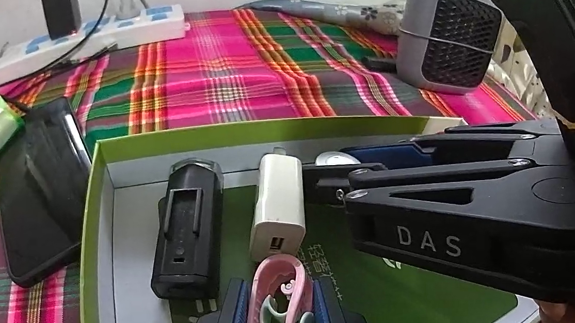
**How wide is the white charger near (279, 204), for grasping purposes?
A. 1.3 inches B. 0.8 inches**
B. 0.8 inches

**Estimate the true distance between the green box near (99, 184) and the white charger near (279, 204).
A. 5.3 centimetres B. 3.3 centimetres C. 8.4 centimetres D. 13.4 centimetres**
C. 8.4 centimetres

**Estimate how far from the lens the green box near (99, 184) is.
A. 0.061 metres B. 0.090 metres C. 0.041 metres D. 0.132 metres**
D. 0.132 metres

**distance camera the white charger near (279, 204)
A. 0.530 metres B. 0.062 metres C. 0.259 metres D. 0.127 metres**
D. 0.127 metres

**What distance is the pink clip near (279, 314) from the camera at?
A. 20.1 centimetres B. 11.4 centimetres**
B. 11.4 centimetres

